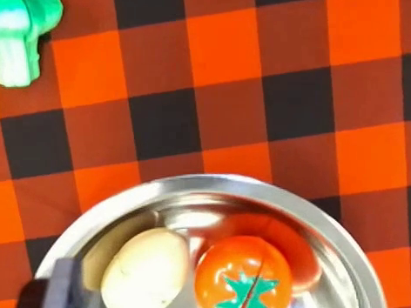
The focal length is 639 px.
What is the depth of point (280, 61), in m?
0.378
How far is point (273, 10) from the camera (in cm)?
37.1
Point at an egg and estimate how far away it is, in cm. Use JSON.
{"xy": [147, 277], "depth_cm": 38.0}
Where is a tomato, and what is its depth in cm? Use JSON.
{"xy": [243, 285], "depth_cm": 36.9}
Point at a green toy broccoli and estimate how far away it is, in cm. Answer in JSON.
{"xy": [13, 27], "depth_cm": 33.1}
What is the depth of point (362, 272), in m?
0.330
